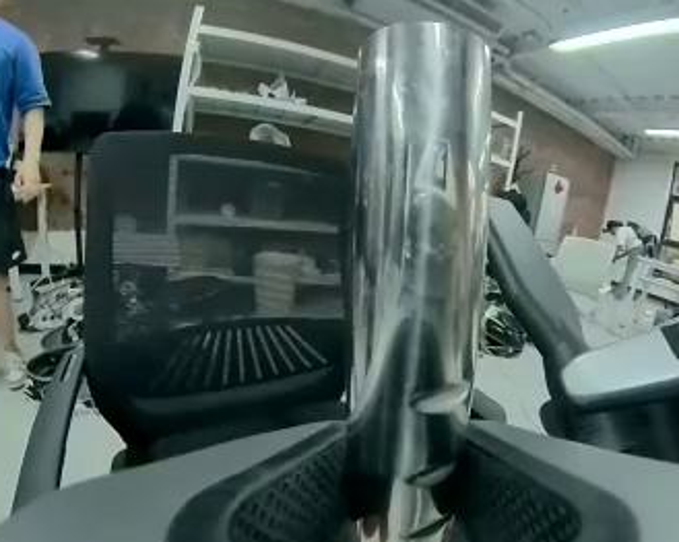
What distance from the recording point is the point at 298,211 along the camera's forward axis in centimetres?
62.5

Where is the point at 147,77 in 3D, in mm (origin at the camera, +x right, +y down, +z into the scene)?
(-1465, -1406, 1997)

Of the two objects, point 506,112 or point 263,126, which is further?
point 506,112

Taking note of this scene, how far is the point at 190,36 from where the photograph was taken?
5.908ft

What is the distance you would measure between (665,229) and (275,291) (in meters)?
7.407

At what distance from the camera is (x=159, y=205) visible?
51.0cm

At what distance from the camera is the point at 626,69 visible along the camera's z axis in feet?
8.161

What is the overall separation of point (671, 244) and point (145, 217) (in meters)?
7.666

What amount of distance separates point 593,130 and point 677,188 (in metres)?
2.493

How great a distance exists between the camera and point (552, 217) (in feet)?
11.900

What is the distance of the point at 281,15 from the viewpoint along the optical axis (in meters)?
2.549

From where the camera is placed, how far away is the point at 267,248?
1.963ft

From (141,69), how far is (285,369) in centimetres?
255.9

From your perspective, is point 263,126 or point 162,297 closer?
point 162,297

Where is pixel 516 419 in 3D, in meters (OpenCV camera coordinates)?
(0.905, 0.795, 1.377)

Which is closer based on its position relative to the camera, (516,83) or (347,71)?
(347,71)

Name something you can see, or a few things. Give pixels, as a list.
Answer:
- chrome wand [413,328]

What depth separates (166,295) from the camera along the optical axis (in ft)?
1.654
